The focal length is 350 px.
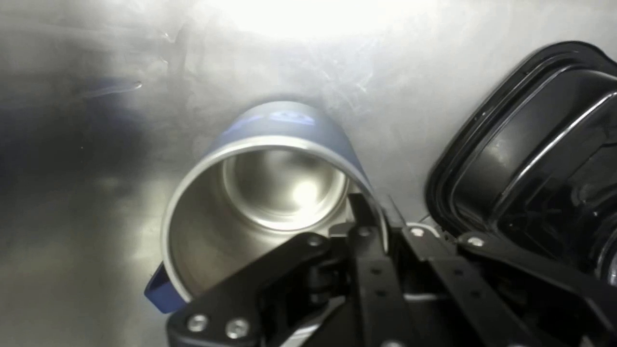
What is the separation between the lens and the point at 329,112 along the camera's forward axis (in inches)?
8.88

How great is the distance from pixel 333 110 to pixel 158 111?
0.354ft

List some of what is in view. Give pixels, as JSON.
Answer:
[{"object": "cup", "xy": [284, 122]}]

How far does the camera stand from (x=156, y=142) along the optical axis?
22.3 centimetres

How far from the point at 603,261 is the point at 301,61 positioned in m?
0.212

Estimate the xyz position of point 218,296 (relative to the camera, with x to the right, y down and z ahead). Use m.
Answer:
(-0.024, 0.032, 0.093)

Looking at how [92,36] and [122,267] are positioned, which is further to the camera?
[122,267]

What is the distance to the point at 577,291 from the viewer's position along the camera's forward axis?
96mm

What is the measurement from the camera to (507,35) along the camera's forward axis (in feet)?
0.705

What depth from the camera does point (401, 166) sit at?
0.244m

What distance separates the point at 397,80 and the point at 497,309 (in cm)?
16.8

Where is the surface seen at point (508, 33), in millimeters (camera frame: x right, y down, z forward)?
(121, -86, 214)

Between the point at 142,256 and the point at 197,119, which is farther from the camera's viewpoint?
the point at 142,256

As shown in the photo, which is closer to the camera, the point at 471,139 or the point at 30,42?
the point at 30,42

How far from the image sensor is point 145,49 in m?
0.202

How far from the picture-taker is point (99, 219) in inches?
9.11

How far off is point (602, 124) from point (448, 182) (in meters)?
0.087

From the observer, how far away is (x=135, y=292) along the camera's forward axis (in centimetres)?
25.9
